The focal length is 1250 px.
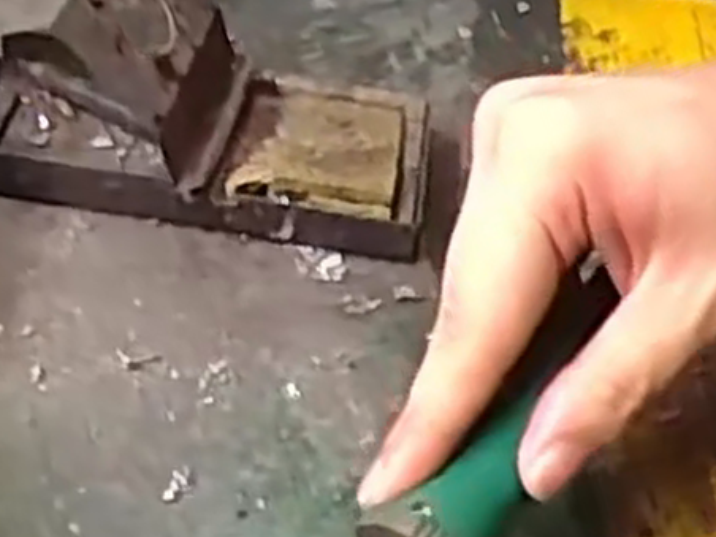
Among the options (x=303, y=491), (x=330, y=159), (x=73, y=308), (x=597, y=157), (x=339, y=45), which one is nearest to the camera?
(x=597, y=157)

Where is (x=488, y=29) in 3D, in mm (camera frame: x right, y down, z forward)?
(54, -100, 525)

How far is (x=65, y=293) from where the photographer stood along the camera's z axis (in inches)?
15.26

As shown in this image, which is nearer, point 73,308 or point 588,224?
point 588,224

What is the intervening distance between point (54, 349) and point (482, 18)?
25.1 cm

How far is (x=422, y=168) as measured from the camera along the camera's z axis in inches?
16.79

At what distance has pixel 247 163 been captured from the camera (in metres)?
0.423

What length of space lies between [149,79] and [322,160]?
68 mm

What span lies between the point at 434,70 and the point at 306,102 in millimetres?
73

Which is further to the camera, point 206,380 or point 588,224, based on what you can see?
point 206,380

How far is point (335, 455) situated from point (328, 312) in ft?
0.186

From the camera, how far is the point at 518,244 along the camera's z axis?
28.1 cm

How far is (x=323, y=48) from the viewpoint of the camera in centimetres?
50.0

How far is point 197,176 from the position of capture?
39.7 centimetres

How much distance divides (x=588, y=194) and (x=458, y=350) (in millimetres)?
45

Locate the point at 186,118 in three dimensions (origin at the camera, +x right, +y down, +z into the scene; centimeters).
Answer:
(-5.5, -4.8, 39.5)

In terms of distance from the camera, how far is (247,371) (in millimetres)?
377

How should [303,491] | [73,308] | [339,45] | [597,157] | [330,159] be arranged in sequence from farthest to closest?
[339,45] → [330,159] → [73,308] → [303,491] → [597,157]

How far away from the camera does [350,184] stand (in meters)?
0.410

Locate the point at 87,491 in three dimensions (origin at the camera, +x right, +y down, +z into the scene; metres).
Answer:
(-0.073, 0.061, 0.339)

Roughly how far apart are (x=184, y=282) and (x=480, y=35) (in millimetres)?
191

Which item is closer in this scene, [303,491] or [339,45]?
[303,491]

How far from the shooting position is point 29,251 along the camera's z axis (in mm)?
399
